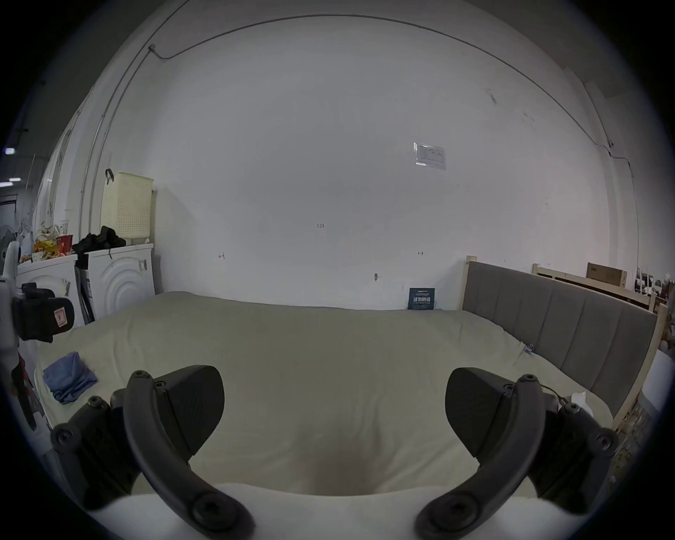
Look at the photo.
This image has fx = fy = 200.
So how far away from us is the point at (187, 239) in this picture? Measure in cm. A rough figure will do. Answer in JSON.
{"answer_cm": 114}
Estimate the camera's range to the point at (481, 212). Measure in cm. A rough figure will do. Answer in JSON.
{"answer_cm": 110}
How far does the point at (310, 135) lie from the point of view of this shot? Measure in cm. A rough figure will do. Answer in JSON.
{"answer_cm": 105}
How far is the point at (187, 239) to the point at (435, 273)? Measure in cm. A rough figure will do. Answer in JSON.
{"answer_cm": 170}
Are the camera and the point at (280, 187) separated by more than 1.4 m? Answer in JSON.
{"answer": false}
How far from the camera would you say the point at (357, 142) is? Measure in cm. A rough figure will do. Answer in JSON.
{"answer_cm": 105}
